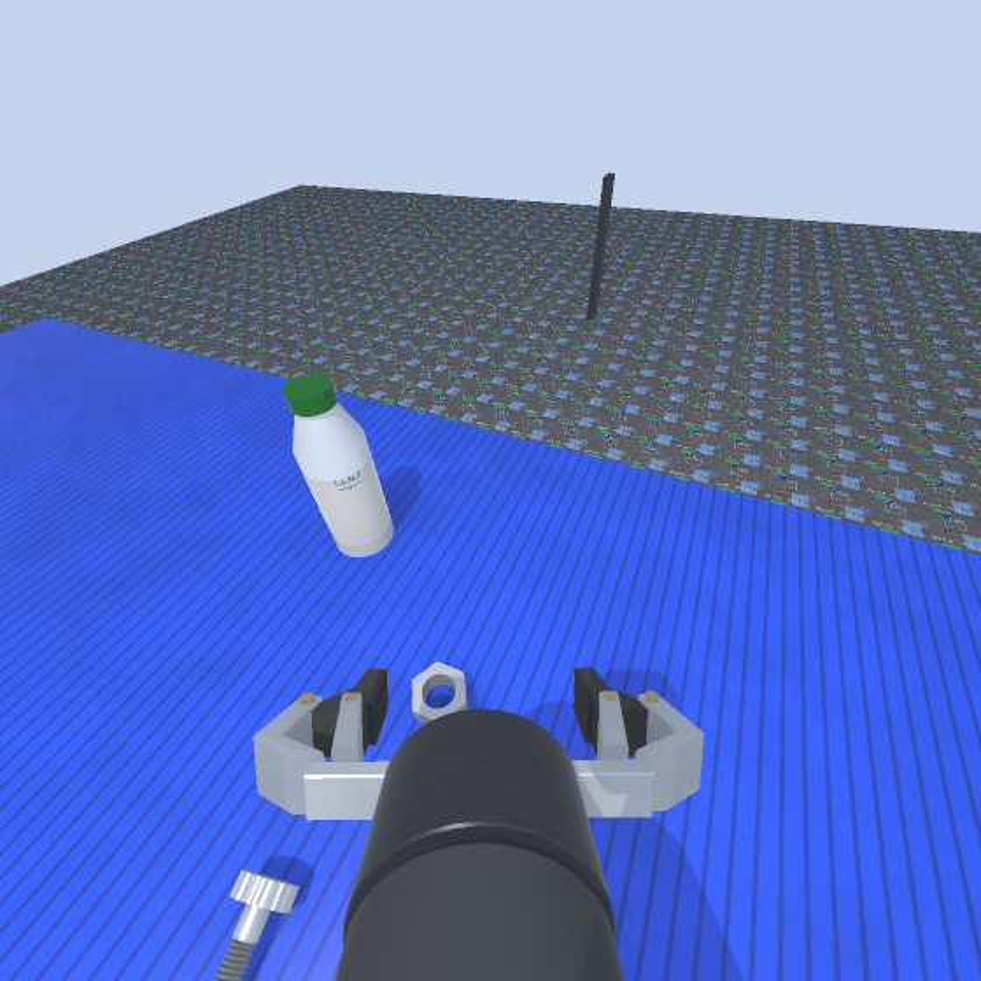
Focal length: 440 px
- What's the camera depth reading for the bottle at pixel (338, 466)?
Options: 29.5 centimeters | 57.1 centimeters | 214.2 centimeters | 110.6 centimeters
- 29.5 centimeters
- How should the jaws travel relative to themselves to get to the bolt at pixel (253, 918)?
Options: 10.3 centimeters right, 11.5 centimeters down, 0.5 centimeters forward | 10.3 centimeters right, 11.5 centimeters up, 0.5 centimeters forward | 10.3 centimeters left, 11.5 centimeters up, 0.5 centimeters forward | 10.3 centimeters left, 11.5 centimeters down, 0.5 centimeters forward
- 10.3 centimeters left, 11.5 centimeters down, 0.5 centimeters forward
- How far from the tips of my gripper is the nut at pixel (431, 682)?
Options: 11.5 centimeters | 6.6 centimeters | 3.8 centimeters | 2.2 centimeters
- 11.5 centimeters
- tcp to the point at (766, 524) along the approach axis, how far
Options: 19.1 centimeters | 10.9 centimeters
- 19.1 centimeters
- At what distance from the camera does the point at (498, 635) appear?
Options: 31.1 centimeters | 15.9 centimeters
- 31.1 centimeters
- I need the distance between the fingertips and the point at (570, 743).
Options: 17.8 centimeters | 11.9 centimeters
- 11.9 centimeters
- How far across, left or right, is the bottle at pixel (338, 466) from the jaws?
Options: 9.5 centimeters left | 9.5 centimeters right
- 9.5 centimeters left
